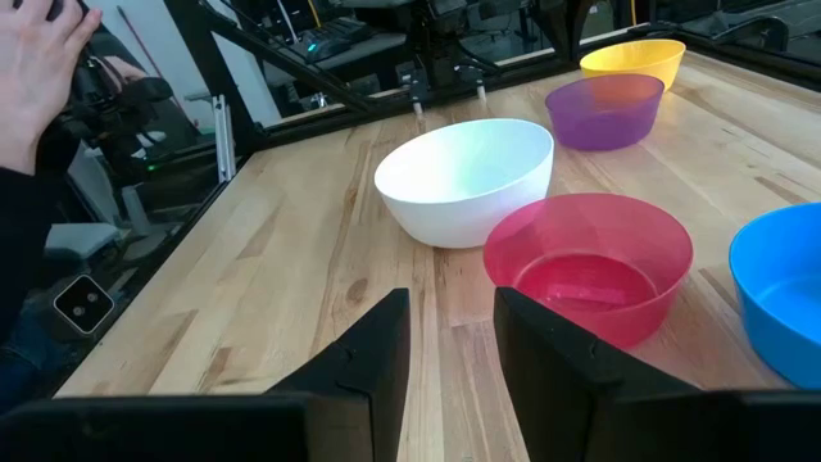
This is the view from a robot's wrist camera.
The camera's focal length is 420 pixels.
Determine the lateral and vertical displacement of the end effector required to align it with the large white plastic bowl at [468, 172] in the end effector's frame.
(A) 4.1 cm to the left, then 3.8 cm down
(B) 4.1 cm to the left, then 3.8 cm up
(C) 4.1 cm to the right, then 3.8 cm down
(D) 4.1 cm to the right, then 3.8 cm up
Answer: C
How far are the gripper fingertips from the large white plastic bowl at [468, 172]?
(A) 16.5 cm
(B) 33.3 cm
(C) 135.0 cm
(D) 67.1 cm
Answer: B
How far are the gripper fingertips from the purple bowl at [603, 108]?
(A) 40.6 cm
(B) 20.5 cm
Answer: A
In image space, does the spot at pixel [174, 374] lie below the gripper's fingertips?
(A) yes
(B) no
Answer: A
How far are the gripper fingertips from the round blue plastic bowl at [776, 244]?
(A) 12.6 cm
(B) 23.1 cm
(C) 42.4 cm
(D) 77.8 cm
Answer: B
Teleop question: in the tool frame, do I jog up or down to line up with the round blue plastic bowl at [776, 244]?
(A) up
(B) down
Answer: B
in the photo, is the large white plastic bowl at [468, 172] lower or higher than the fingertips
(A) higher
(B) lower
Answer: A
